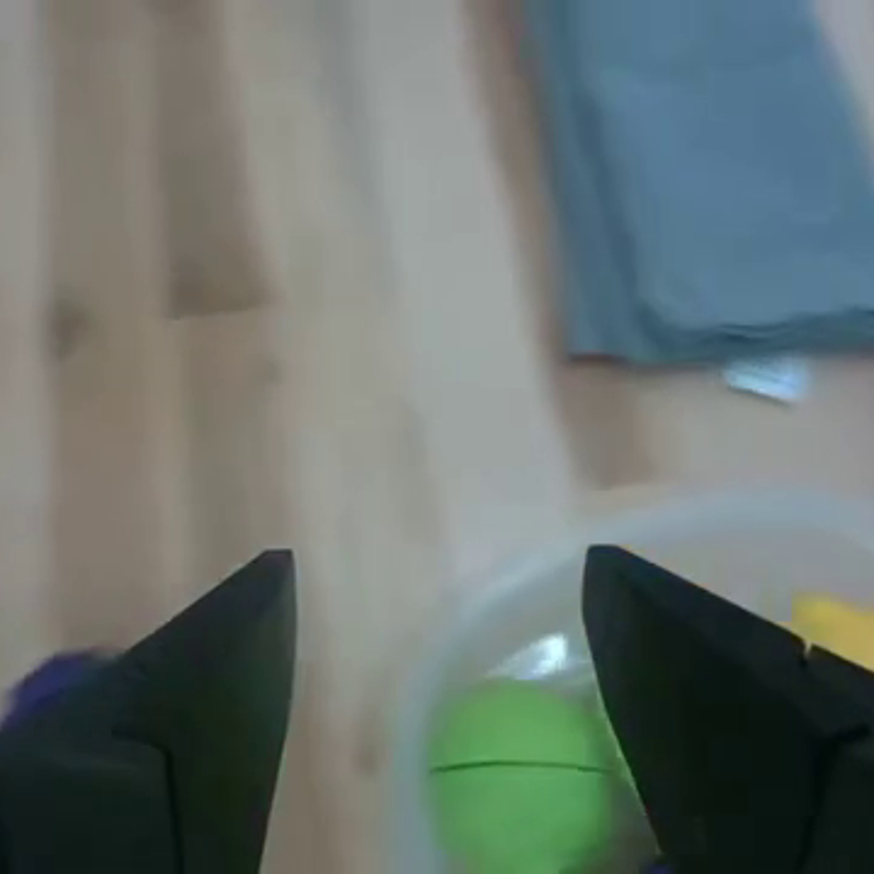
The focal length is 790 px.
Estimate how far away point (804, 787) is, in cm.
6.0
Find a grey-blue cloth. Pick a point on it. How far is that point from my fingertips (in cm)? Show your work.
Where the fingertips would meet: pixel (442, 576), depth: about 10.9 cm
Grey-blue cloth: pixel (739, 258), depth: about 28.0 cm
Forward = object depth - fingertip depth = 28.0 - 10.9 = 17.1 cm
Right of the fingertips: about 12.3 cm
Down from the fingertips: about -8.4 cm
Distance = sqrt(forward^2 + right^2 + down^2) = sqrt(17.1^2 + 12.3^2 + (-8.4)^2) = 22.7 cm
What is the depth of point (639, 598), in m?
0.087
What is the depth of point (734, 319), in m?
0.267
